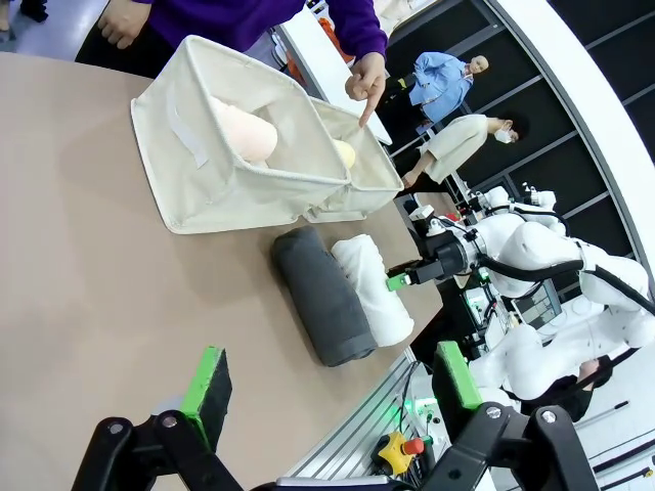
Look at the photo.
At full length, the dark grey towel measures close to 20.0 centimetres.
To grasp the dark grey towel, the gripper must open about 8.3 centimetres.
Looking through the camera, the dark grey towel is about 50.7 centimetres away.
